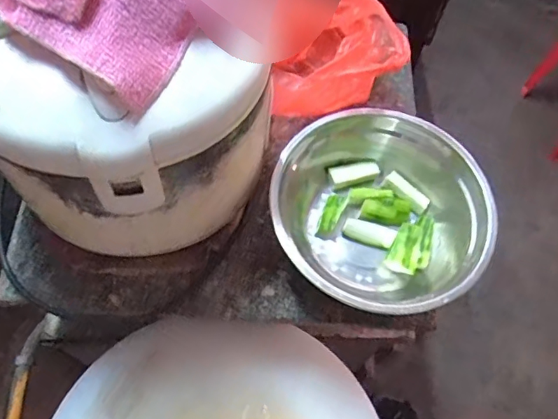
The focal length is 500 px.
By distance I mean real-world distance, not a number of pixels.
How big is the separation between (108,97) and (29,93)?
60mm

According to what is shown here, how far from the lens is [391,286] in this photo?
0.557 metres

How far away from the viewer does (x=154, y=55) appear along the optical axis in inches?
13.93

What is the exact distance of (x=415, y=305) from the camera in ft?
1.546

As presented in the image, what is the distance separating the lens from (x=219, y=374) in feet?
1.902

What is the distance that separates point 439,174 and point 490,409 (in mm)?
952

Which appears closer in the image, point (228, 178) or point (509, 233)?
point (228, 178)

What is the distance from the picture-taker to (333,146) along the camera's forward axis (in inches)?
24.04

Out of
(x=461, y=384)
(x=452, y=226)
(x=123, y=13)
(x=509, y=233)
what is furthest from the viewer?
(x=509, y=233)

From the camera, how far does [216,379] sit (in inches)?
22.69

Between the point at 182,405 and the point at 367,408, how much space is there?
0.688ft

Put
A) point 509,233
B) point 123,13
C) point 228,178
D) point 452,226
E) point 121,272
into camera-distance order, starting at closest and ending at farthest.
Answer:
1. point 123,13
2. point 228,178
3. point 121,272
4. point 452,226
5. point 509,233

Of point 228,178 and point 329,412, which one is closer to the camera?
point 228,178

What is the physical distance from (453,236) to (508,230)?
4.693 ft

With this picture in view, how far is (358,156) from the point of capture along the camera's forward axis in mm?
630

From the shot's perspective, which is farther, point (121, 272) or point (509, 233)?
point (509, 233)

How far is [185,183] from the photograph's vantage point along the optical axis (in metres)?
0.417

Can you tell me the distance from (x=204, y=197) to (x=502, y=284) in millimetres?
1422

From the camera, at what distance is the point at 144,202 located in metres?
0.413

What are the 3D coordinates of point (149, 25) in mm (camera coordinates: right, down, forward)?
(-91, -129, 352)

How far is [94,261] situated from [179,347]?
0.146 m

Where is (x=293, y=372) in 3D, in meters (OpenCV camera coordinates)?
(0.017, 0.191, 0.589)

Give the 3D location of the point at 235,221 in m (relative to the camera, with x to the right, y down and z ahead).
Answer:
(-0.048, 0.013, 0.545)
